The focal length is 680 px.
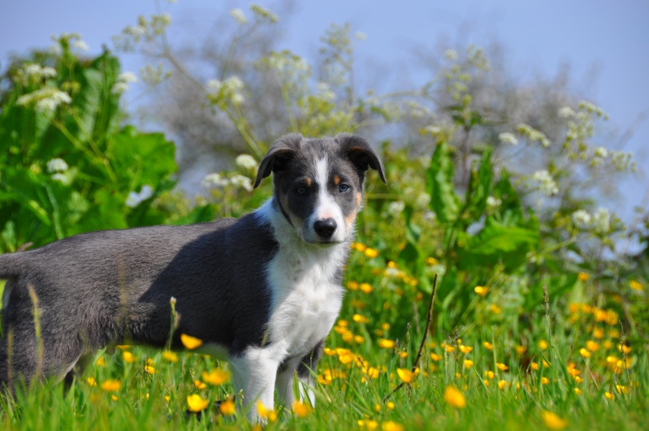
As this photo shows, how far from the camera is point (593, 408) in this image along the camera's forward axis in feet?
8.82

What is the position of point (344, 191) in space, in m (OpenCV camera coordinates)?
(0.11, -0.14, 3.78)

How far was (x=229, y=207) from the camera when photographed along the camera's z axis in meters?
6.23

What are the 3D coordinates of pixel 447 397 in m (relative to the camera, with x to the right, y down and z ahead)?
(0.41, 0.60, 2.25)

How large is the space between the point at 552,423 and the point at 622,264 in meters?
4.69

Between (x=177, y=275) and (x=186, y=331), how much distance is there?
1.04ft

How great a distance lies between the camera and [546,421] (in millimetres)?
2123

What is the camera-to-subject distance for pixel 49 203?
544 centimetres

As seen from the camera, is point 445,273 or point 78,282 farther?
point 445,273

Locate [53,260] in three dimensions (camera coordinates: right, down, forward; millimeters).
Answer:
(-1463, 241, 3660)

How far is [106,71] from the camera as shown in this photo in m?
6.41

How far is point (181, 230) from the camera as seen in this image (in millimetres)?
4047

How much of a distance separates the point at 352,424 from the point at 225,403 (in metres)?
0.58

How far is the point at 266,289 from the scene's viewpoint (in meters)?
3.65

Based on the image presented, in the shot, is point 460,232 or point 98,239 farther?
point 460,232

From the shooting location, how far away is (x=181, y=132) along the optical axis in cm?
1453

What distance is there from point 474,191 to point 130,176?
2.99m

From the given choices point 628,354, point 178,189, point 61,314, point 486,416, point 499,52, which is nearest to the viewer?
point 486,416

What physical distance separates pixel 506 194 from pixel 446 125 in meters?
1.39

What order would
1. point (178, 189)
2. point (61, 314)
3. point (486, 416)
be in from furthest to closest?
point (178, 189) > point (61, 314) > point (486, 416)

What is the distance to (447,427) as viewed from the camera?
7.93ft

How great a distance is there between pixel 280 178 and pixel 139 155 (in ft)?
8.76

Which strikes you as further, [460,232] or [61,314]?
[460,232]
